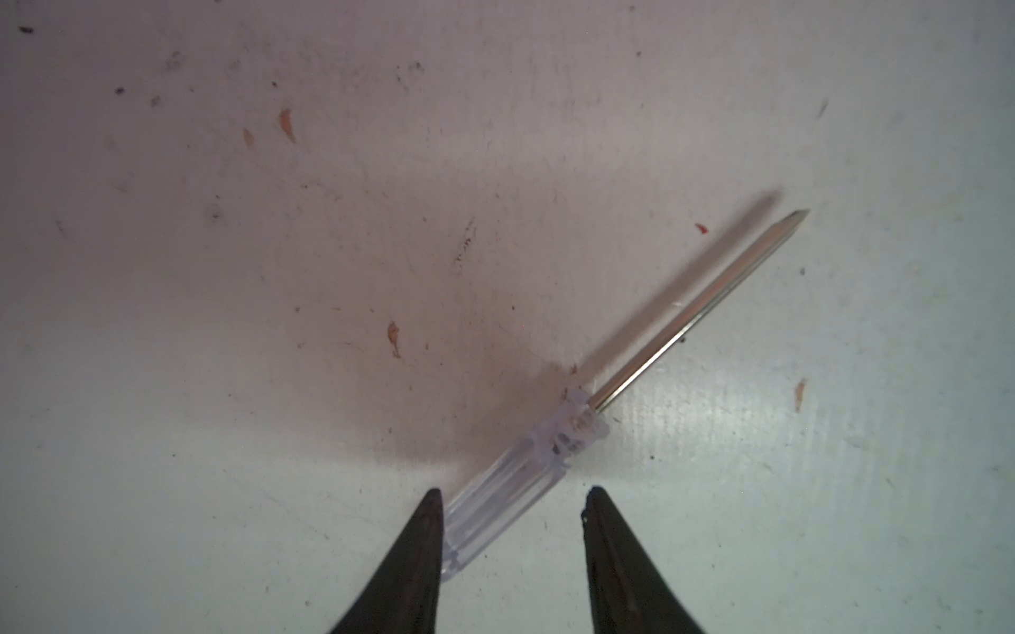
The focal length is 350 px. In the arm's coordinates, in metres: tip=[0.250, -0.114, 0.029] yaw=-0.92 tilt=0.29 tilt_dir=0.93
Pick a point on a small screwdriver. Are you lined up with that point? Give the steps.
Small screwdriver: at (685, 318)
Where the gripper would land: (513, 462)
Offset right in the image ≈ 0.049 m
Offset up in the image ≈ 0.047 m
Image right, in the arm's axes = (cos(yaw), sin(yaw)) = (cos(-0.92), sin(-0.92)) = (0.606, -0.796)
Image up, in the arm's axes = (-sin(yaw), cos(yaw)) = (0.796, 0.606)
Move = offset right × image right + offset up × image up = 0.049 × (0.606, -0.796) + 0.047 × (0.796, 0.606) = (0.067, -0.011) m
Goal = tip + move = (0.250, -0.114) + (0.067, -0.011) = (0.317, -0.125) m
Length of the move = √(0.067² + (-0.011)²) = 0.068 m
Lined up (within 0.02 m)? 0.068 ≥ 0.02, so no
